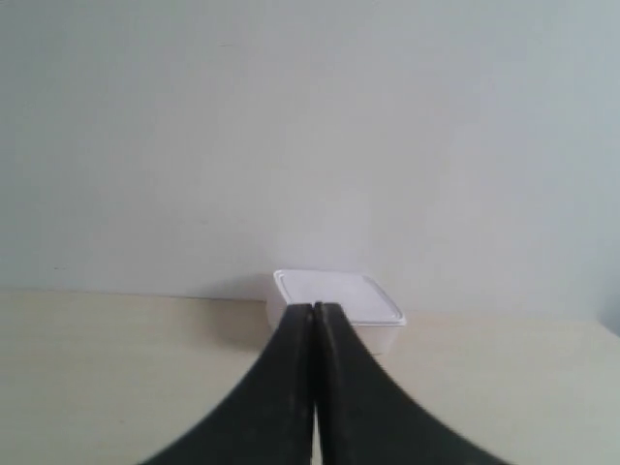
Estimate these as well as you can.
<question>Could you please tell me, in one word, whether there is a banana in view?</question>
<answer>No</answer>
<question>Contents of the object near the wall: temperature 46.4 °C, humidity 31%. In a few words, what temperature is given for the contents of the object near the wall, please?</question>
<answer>46.4 °C</answer>
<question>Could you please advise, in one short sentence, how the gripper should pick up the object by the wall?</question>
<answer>Grip it gently by one of its rims and keep it level while lifting.</answer>
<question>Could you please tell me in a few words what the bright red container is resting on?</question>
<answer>The container is white, resting on a pale, wood-like surface.</answer>
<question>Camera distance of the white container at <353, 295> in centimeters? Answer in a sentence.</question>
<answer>Relative to the camera, the white container at <353, 295> sits at a depth of 70.3 centimeters.</answer>
